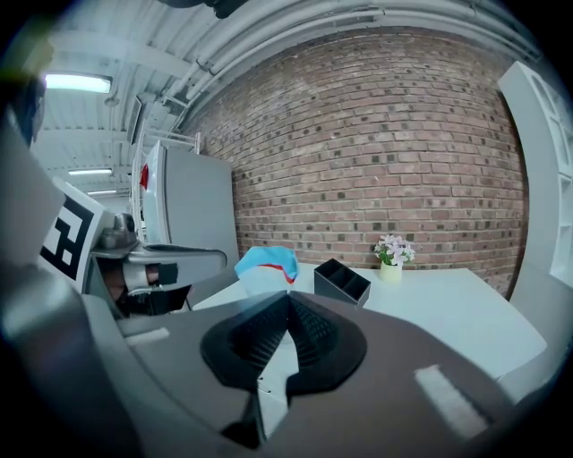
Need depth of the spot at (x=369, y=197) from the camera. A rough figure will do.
62 cm
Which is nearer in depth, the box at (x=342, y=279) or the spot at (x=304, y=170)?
the box at (x=342, y=279)
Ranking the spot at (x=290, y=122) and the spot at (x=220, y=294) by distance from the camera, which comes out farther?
the spot at (x=290, y=122)
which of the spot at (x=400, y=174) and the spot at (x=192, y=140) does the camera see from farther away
the spot at (x=192, y=140)
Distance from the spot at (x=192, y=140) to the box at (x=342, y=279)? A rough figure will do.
178 cm
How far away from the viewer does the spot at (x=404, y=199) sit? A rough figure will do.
54 cm
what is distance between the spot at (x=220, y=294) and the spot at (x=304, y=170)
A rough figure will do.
78 cm
